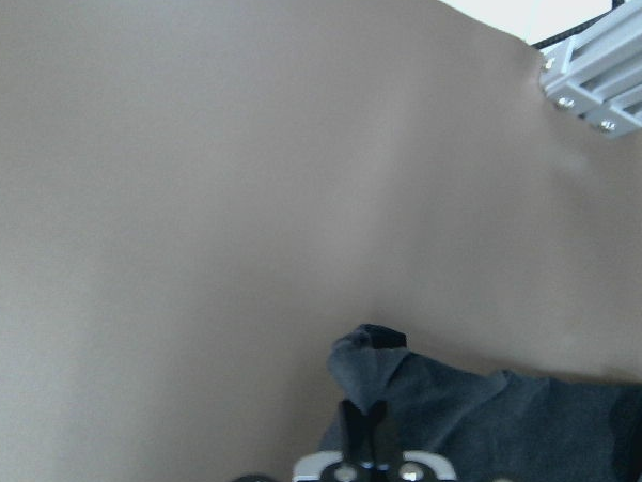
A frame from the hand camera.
Question: is the spot at pixel (364,230) more distant from the lens than the spot at pixel (396,405)
Write 1 for yes and 0 for no.
Answer: 1

Question: is the spot at pixel (462,108) more distant from the lens than the fabric located at (486,418)
Write 1 for yes and 0 for no.
Answer: 1

Question: Estimate the distance between the camera and the spot at pixel (275,138).
Answer: 26.4 centimetres.

